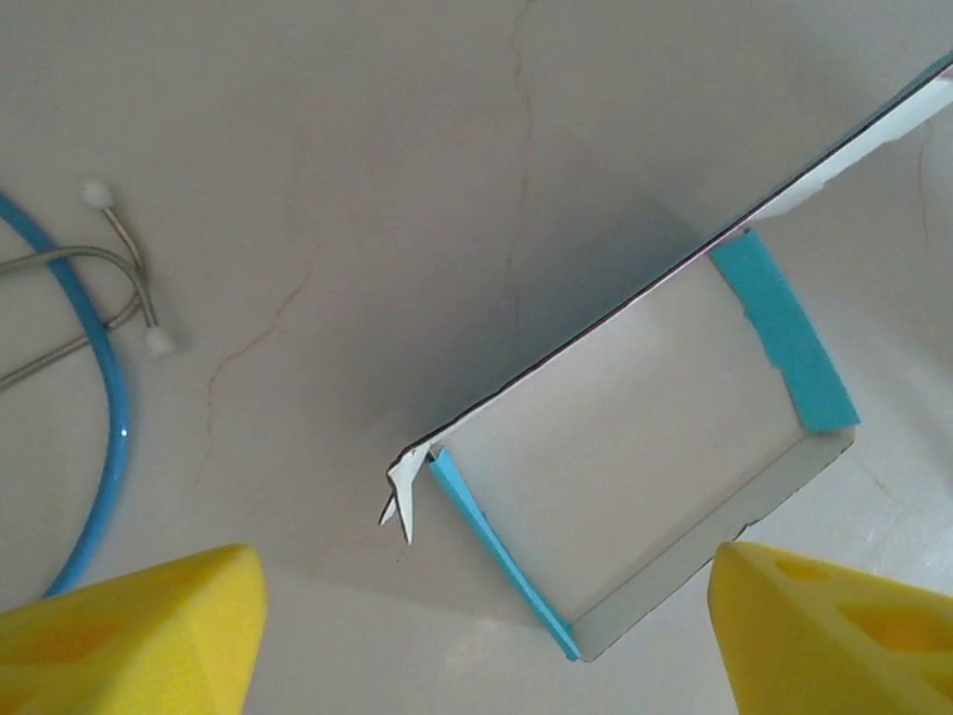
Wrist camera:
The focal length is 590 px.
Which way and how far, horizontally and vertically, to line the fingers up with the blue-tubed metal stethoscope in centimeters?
19.4 cm left, 0.1 cm up

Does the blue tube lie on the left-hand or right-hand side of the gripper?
Left

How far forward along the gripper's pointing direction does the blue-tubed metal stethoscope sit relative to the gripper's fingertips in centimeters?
About 18.2 cm

